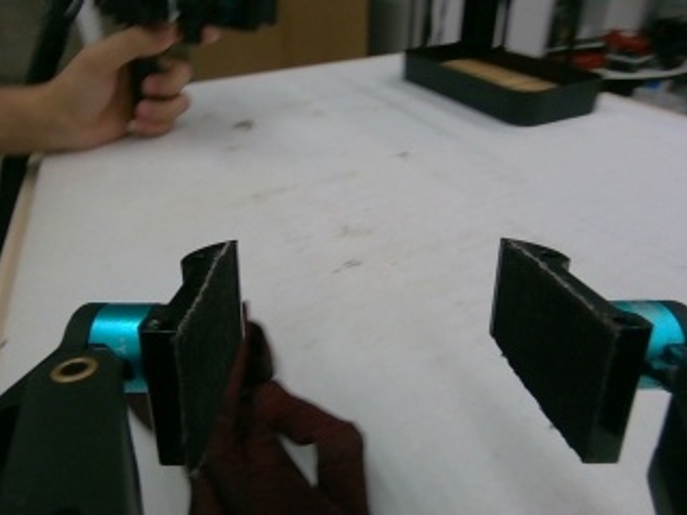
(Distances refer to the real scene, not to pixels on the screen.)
1. Report the point-to-point distance between the point at [164, 258] and the point at [61, 106].
20 centimeters
2. So how far away from us is the point at [63, 129] in this picture?
36 centimeters
3. From where the camera stands, is the point at [37, 116] or the point at [522, 209] closer?
The point at [522, 209]
